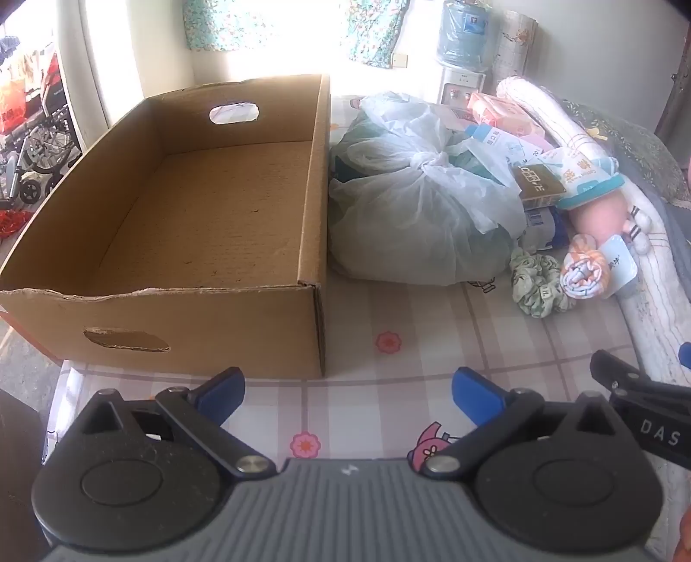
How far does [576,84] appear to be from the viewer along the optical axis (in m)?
1.349

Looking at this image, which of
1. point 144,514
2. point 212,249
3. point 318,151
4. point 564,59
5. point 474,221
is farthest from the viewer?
point 564,59

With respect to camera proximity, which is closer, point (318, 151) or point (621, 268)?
point (318, 151)

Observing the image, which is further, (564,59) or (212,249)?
(564,59)

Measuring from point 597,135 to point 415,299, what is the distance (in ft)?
1.598

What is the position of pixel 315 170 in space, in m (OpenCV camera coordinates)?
(-0.022, -0.082, 0.204)

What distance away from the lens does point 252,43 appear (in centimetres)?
137.5

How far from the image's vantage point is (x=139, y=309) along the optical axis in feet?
0.506

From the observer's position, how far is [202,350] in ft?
0.637

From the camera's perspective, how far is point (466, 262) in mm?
278

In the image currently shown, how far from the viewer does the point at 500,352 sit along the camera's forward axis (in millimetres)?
255

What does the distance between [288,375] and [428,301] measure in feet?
0.461

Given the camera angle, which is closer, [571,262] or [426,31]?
[571,262]

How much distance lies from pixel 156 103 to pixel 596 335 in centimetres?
65.6

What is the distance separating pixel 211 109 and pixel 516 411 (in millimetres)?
506

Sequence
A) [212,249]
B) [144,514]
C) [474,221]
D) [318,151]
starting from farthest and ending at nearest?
[212,249], [474,221], [318,151], [144,514]

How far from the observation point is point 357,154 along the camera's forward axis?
284 millimetres

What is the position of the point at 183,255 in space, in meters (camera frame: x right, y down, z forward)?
(-0.176, -0.040, 0.310)

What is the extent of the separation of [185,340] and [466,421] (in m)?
0.208

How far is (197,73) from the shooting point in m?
1.501

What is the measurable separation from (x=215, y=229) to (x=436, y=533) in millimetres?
354

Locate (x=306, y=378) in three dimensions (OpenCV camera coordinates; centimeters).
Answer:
(-3.1, 6.3, 23.3)

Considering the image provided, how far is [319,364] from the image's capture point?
0.703ft
